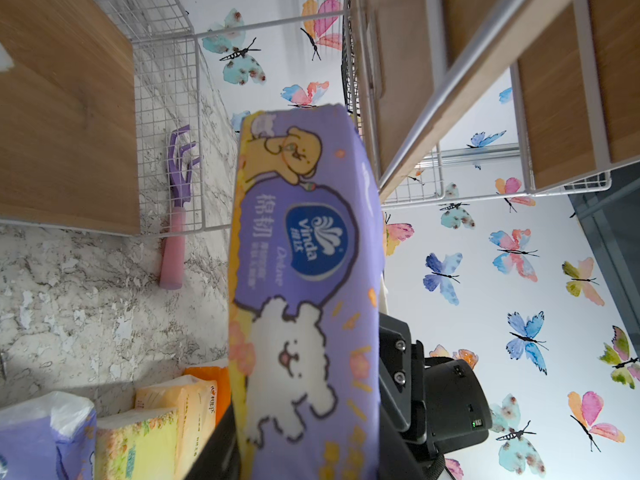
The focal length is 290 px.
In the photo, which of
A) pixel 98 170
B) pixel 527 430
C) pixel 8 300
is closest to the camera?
pixel 8 300

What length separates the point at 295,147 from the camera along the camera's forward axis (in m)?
0.075

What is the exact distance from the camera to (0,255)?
0.165m

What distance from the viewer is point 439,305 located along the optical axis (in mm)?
793

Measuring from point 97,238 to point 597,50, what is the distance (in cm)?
42.0

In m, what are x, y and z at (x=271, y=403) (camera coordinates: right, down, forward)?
(-0.010, 0.033, 0.061)

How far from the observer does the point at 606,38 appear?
22.0cm

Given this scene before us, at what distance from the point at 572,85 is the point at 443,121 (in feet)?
0.742

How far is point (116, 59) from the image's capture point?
0.859ft

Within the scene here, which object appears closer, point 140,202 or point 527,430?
point 140,202

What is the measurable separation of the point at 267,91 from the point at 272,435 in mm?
723

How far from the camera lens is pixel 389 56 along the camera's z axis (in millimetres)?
163

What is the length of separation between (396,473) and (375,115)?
20.1 cm

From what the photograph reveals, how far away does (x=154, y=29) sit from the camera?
36.2 centimetres

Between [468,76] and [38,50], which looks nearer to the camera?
[468,76]

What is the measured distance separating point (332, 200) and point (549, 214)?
1.045 meters

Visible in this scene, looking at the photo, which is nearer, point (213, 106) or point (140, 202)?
point (140, 202)

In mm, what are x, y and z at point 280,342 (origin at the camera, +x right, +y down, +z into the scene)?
(-9, 21, 63)

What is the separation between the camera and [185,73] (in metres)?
0.446

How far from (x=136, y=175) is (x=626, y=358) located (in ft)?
3.558

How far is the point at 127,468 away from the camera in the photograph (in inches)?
7.55

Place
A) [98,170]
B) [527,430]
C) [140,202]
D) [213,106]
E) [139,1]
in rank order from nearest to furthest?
[98,170] → [140,202] → [139,1] → [213,106] → [527,430]

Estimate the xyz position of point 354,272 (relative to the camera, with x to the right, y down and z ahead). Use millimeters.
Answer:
(8, 7, 68)
